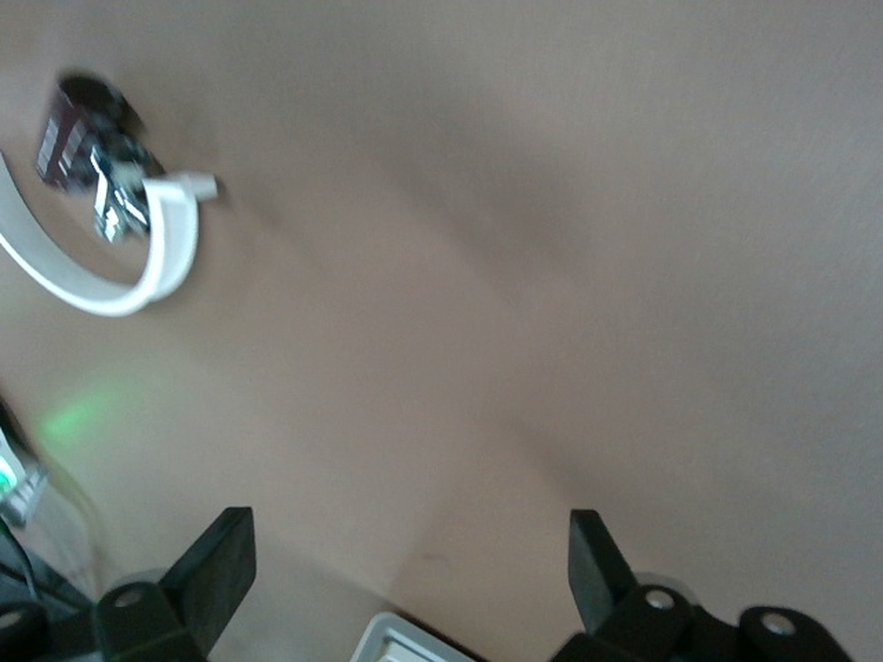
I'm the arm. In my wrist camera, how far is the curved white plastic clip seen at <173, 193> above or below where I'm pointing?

Moving 12.4cm up aligns it.

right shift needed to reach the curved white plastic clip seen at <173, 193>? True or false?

False.

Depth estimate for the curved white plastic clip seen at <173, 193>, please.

Depth: 26.5cm.

